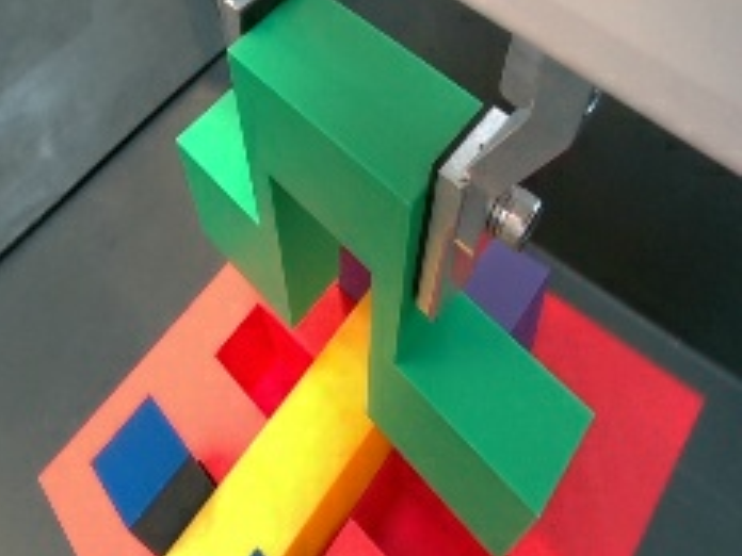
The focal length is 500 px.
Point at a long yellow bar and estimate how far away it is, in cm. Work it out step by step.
Position in the image: (299, 480)
Edges: (236, 468), (332, 537)
Size in pixels = sqrt((332 - 236)^2 + (537 - 468)^2) = 118 px
Physical size: about 4.8 cm
Distance from the camera = focal length * physical size / size in pixels = 500 * 4.8 / 118 = 20.3 cm
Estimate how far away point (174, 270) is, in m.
0.381
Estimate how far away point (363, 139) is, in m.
0.119
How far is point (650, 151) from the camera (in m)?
0.248
